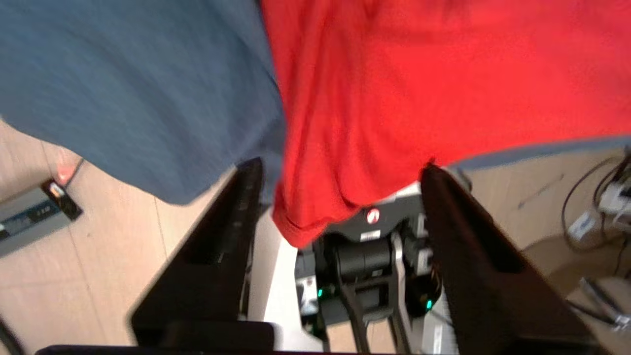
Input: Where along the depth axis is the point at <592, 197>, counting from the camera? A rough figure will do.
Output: Approximately 114 cm.
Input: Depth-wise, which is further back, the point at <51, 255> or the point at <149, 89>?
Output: The point at <51, 255>.
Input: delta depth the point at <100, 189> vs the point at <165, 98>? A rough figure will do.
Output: Approximately 61 cm.
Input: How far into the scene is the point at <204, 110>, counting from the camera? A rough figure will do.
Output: Approximately 17 cm.
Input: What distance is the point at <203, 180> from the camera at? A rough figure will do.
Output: Approximately 21 cm.
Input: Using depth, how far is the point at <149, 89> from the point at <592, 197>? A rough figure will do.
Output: Approximately 146 cm.
